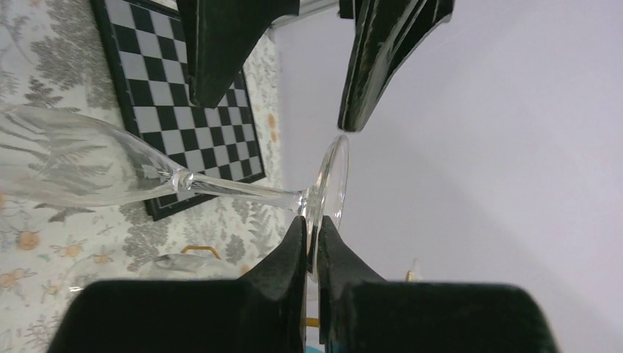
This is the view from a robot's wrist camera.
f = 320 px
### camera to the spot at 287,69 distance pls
88.9 cm

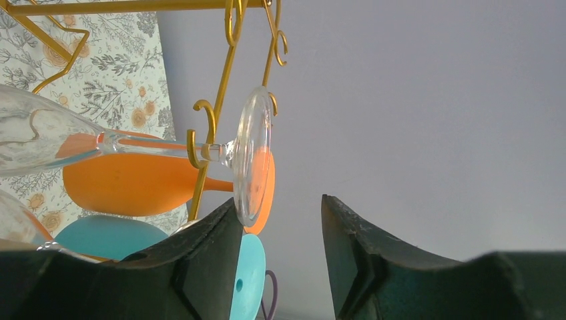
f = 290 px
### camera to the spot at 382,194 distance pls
65.8 cm

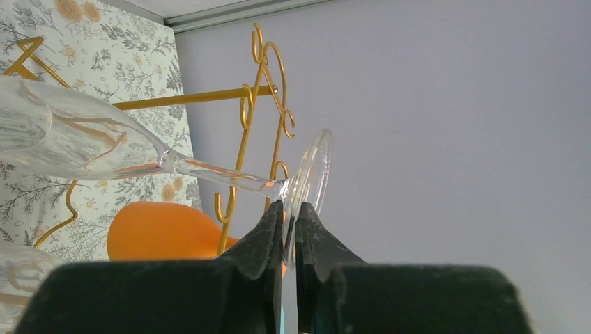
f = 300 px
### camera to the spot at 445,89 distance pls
58.3 cm

